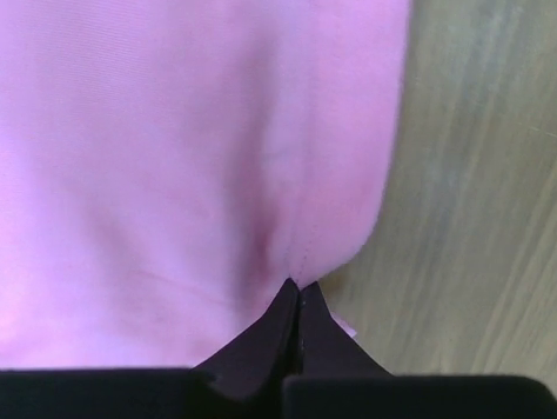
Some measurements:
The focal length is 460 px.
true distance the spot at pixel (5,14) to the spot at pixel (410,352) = 16.6 cm
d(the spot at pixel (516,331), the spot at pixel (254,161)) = 11.6 cm
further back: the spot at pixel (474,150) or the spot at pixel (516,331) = The spot at pixel (516,331)
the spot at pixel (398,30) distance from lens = 11.9 cm
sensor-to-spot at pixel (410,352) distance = 17.4 cm
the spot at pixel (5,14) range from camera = 12.3 cm
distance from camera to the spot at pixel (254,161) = 13.8 cm
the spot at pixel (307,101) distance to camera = 13.0 cm
